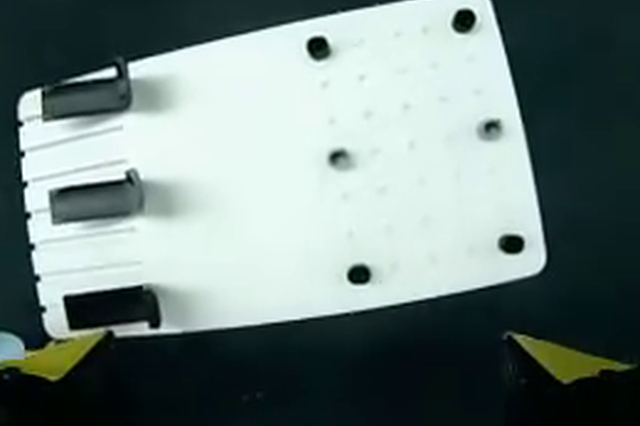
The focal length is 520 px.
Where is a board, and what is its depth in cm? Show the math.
Position in the image: (279, 163)
Edges: (248, 34), (301, 317)
Apparent size = sqrt((301 - 248)**2 + (317 - 34)**2) = 288 px
Physical size ~ 15.8 cm
Distance = focal length * physical size / apparent size = 520 * 15.8 / 288 = 28.5 cm
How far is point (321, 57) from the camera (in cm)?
27.8
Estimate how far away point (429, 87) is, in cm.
27.0
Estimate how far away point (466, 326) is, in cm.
26.0
